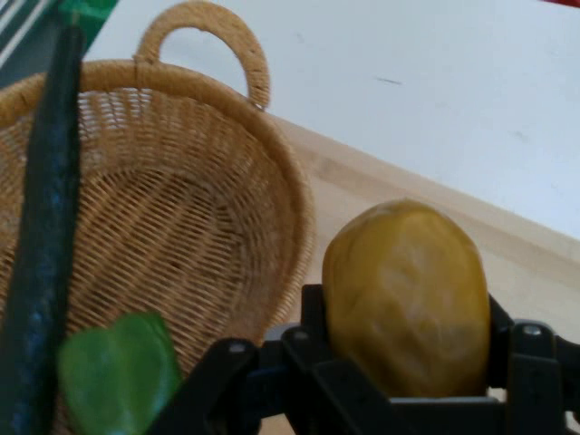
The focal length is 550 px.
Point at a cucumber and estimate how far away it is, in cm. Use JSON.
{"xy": [45, 236], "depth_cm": 35.5}
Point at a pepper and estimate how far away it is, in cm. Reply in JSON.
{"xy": [119, 372], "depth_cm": 30.4}
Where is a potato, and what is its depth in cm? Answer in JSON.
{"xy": [409, 298], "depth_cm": 14.4}
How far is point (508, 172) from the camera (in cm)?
47.2
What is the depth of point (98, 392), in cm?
29.7
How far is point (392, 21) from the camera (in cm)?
57.0
